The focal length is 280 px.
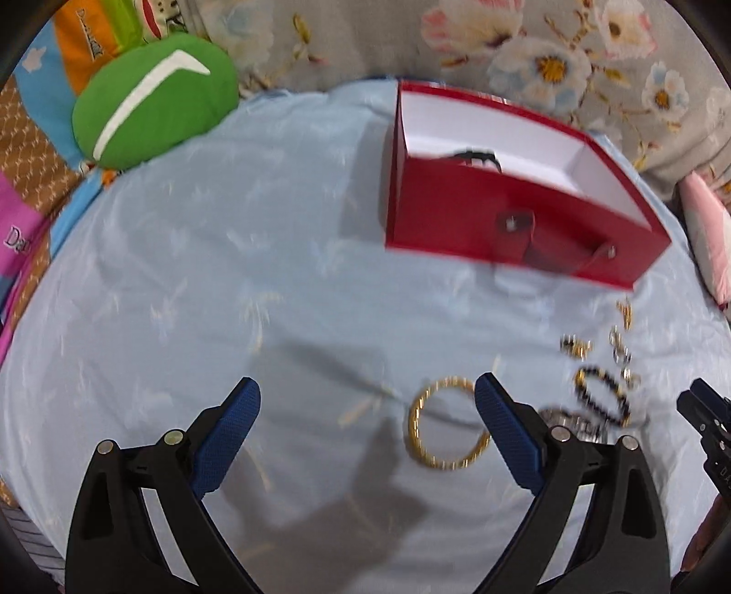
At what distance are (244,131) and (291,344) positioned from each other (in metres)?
0.392

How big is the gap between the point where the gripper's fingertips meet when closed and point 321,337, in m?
0.071

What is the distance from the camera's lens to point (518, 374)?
0.181 metres

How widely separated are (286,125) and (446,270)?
1.159ft

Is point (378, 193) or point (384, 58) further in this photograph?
point (384, 58)

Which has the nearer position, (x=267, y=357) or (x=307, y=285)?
(x=267, y=357)

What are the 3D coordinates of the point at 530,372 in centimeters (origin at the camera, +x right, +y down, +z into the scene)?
(12.5, 5.7, 18.3)

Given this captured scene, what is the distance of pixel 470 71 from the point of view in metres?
0.384

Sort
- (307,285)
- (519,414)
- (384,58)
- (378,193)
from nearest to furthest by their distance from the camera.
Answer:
(519,414) → (307,285) → (378,193) → (384,58)

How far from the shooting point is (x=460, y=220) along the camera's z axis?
0.696 ft

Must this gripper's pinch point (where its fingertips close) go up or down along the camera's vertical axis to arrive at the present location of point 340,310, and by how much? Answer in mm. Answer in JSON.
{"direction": "up", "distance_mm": 25}

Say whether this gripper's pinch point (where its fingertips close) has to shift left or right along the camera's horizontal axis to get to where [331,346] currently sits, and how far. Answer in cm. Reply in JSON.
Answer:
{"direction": "left", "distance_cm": 2.3}

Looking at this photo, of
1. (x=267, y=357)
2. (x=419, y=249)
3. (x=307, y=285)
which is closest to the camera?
(x=267, y=357)

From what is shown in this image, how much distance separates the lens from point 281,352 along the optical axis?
0.611 feet

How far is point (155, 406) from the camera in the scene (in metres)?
0.153

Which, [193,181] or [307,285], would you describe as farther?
[193,181]

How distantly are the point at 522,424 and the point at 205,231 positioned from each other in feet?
0.981

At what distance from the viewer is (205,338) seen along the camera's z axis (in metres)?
0.187

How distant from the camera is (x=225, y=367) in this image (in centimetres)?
17.7

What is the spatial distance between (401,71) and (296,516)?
64.8cm

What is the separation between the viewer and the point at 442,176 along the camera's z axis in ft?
0.590

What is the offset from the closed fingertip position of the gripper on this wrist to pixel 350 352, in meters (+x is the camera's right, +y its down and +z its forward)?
(-0.010, 0.003, 0.059)

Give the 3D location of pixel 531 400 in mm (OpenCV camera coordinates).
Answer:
(121, 76, 170)

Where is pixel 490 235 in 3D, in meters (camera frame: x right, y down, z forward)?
(0.107, -0.052, 0.219)

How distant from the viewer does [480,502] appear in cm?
13.2

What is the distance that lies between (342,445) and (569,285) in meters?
0.258

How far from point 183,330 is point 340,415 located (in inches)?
5.52
